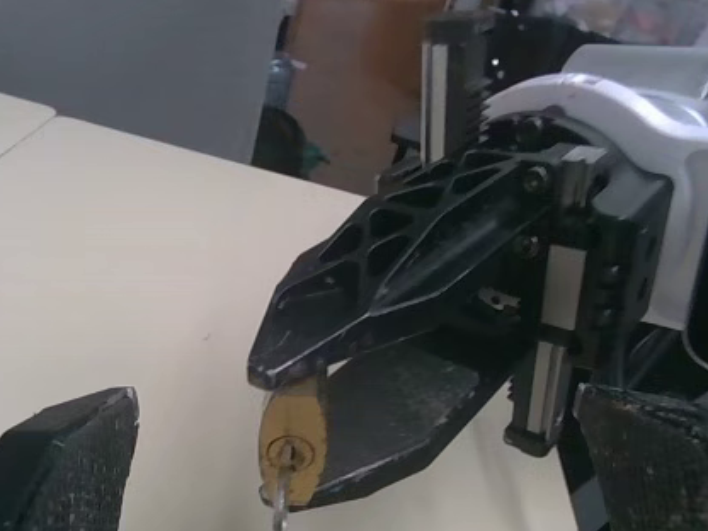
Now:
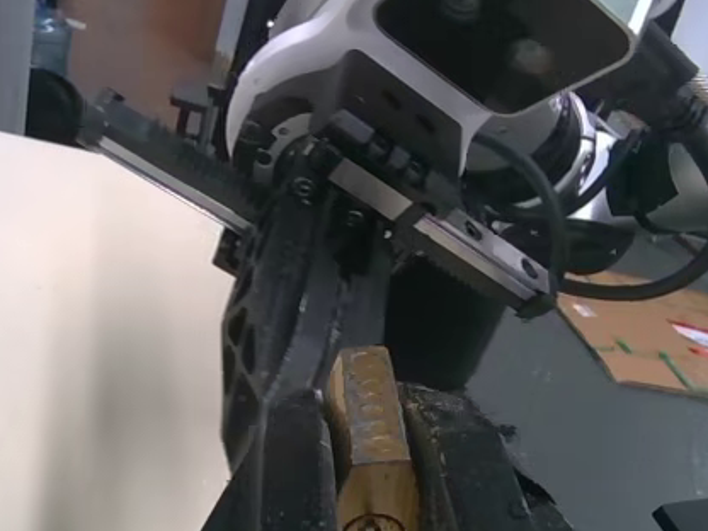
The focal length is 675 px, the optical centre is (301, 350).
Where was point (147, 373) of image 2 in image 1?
hidden
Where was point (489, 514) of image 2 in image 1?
on the gripper
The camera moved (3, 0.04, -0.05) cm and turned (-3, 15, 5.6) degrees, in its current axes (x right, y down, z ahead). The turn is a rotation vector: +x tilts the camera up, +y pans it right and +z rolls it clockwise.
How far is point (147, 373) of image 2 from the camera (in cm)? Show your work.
Match in image 1: hidden, so can't triangulate
Depth by eye ≈ 35.6 cm
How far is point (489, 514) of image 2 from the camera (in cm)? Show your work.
Match in image 1: it moves with the camera, so can't triangulate
Depth by eye ≈ 6.7 cm
